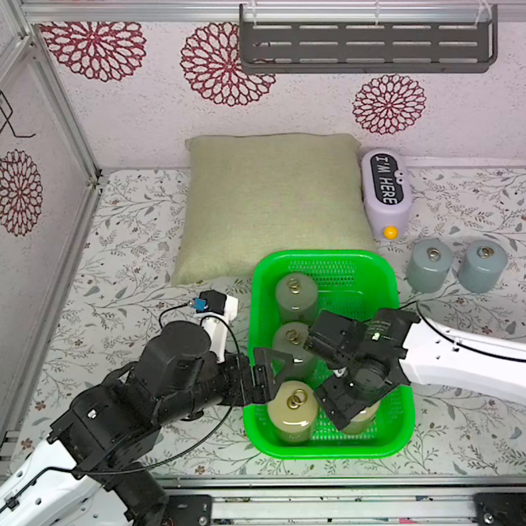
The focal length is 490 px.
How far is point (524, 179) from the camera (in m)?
1.232
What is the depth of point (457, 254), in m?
1.085
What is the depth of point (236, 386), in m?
0.620
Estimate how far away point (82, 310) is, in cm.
99.4
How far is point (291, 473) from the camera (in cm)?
80.3
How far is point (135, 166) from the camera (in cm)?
127.2
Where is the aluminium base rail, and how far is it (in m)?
(337, 513), 0.771 m
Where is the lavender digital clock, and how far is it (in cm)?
(386, 177), 108.1 cm
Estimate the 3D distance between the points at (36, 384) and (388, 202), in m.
0.764
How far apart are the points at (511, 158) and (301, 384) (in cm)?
83.6
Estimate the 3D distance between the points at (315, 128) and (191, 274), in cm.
47.9
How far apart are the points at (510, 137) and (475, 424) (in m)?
0.705
